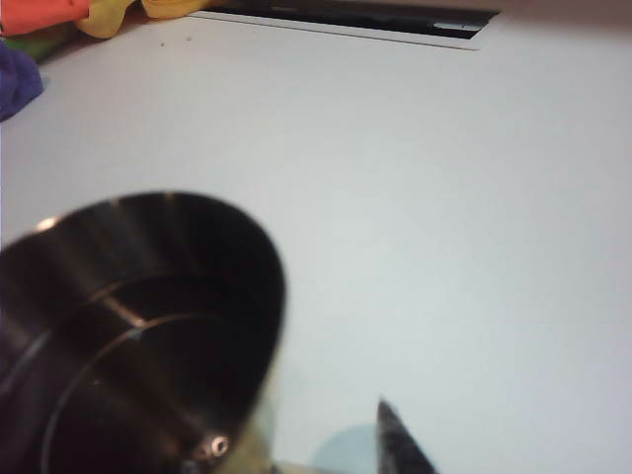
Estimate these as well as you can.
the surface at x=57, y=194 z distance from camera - 0.309 m
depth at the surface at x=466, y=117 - 0.278 m
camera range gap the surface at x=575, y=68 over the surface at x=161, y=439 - 0.210 m
